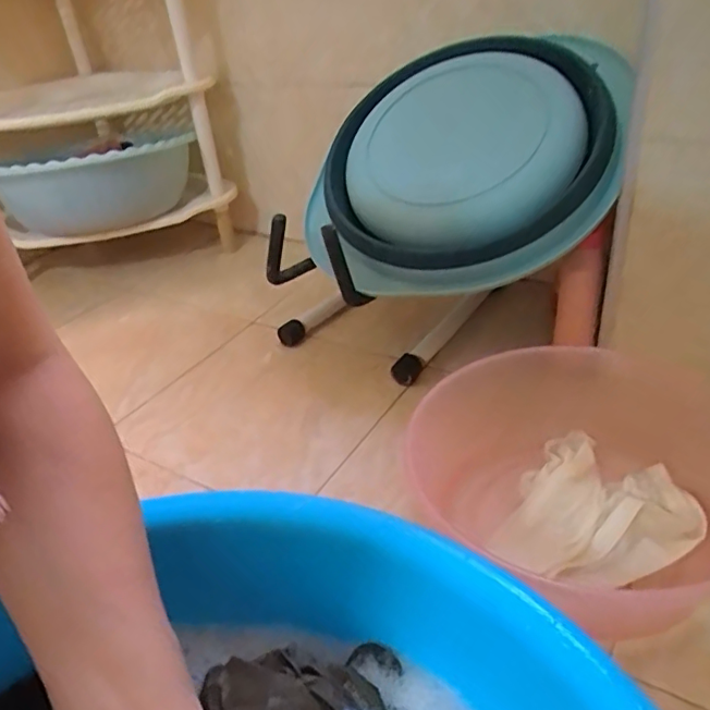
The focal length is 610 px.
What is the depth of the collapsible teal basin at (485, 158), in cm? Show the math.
Edge pixels: (322, 167), (625, 164)
Real size ≈ 35.9 cm
Size in pixels = √((625 − 322)² + (167 − 164)²) = 303 px
Distance from the camera = focal length × real size / size in pixels = 610 × 35.9 / 303 = 72.3 cm
